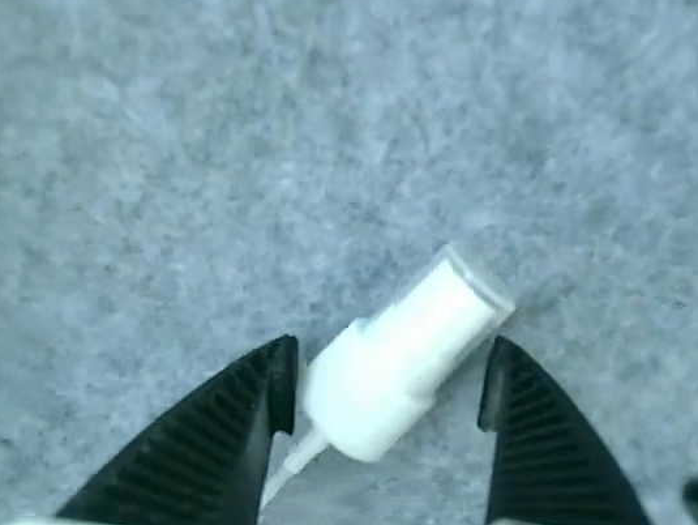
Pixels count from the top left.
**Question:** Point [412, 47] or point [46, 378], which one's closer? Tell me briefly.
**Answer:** Point [412, 47] is in front.

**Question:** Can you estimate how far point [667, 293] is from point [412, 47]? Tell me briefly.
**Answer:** Looks like 2.8 inches.

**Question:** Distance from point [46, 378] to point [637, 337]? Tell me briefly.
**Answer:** I get 5.0 inches.

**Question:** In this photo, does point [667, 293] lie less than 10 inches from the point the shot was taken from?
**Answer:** yes

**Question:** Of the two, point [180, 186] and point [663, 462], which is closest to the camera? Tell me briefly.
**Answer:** That would be point [180, 186].

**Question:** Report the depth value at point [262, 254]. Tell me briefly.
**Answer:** Its depth is about 4.6 inches.

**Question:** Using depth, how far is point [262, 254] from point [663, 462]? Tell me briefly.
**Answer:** Looks like 4.1 inches.

